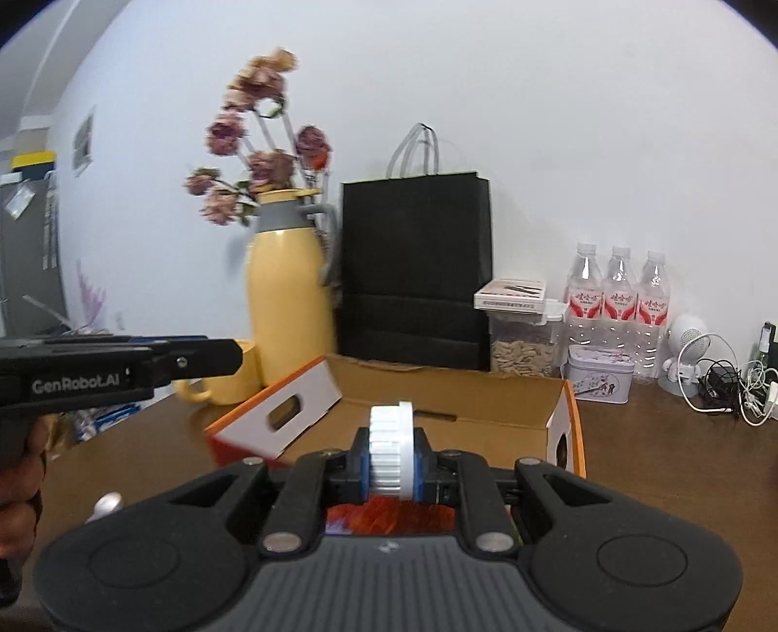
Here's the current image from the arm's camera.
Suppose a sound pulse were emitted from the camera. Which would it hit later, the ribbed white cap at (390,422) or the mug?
the mug
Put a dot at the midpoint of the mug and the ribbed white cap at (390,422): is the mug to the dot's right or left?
left
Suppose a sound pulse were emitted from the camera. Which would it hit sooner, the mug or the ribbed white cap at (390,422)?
the ribbed white cap
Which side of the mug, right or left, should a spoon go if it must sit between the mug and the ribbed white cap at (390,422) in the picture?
right
